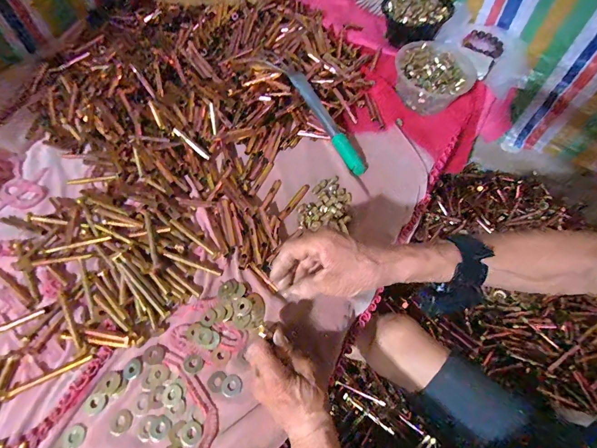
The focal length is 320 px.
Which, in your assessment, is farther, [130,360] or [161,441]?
[130,360]

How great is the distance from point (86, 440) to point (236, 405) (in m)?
0.182

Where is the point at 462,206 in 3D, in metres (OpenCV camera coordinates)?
(0.500, -0.053, 0.986)

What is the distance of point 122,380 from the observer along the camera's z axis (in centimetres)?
42.2

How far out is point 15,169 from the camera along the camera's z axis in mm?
608

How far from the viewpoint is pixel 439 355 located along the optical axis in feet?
1.688

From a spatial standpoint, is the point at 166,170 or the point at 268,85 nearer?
the point at 166,170

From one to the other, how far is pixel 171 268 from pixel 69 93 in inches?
20.22

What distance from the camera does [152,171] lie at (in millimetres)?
583

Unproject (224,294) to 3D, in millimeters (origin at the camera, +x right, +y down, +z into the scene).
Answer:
(-110, 105, 480)

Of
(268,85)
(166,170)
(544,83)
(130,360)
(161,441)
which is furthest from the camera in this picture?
(544,83)

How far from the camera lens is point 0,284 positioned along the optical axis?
0.498m

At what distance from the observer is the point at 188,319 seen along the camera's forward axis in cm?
46.2

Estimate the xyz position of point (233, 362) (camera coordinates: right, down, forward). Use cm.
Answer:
(-8.7, 18.7, 43.7)

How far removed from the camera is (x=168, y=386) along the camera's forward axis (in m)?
0.421

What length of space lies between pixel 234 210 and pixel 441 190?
703mm

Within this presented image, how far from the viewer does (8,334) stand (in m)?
0.447

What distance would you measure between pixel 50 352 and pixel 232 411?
26.4cm

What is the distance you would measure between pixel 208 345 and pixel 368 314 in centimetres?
26.2

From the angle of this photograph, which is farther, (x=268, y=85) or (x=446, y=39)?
(x=446, y=39)

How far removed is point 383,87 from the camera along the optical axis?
72.3 centimetres

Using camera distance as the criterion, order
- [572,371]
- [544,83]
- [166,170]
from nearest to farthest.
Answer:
[166,170], [572,371], [544,83]

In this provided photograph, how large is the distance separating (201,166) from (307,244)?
0.336 m
